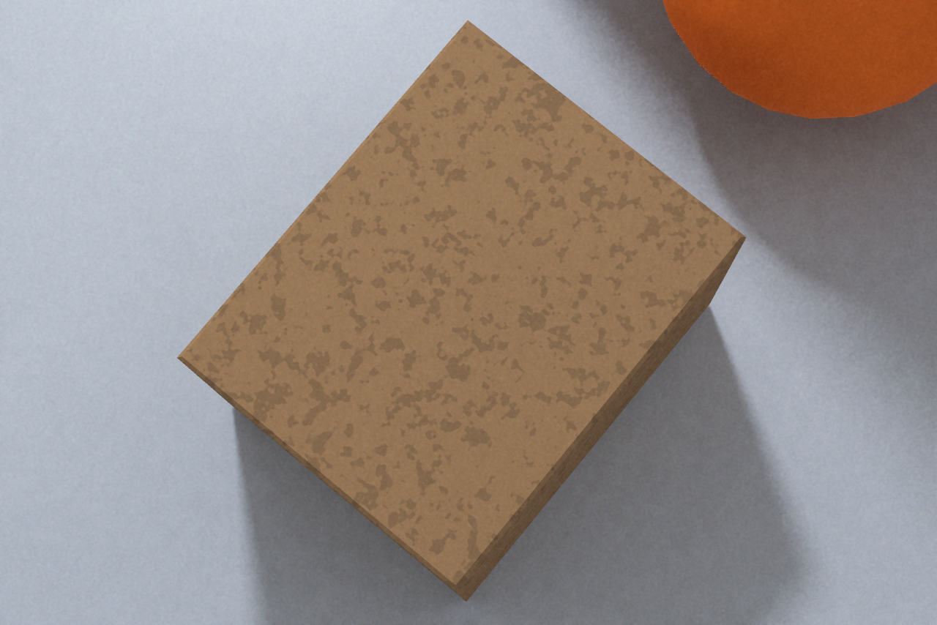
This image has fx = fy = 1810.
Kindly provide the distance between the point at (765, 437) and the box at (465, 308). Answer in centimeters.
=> 9.5 centimetres
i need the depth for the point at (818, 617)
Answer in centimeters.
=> 39.4 centimetres
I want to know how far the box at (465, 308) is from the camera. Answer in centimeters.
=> 34.0 centimetres
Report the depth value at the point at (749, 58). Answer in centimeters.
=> 37.0 centimetres
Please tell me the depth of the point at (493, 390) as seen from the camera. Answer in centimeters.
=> 33.7 centimetres
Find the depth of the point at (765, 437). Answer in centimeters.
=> 40.2 centimetres
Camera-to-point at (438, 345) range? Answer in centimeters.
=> 33.9 centimetres
